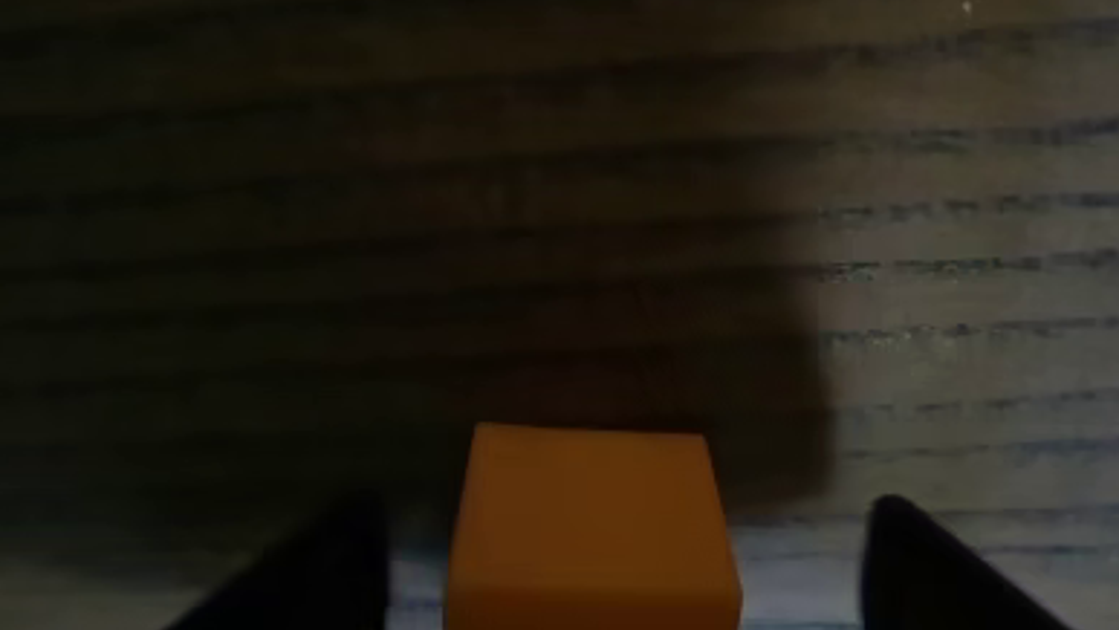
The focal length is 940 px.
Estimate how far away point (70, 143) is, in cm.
9.4
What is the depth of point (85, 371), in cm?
10.1
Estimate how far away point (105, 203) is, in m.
0.096
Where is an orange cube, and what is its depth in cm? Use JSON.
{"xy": [591, 576], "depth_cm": 7.9}
